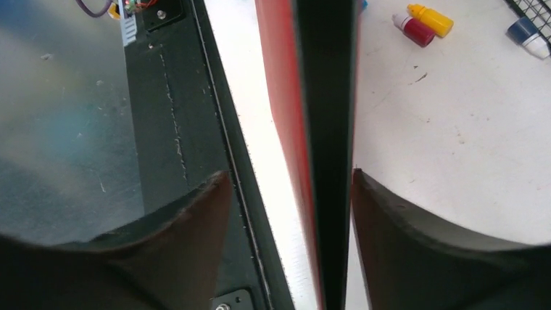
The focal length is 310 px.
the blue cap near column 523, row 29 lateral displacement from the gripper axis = right: 26.3 centimeters
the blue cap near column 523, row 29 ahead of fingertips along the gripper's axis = 24.0 centimeters
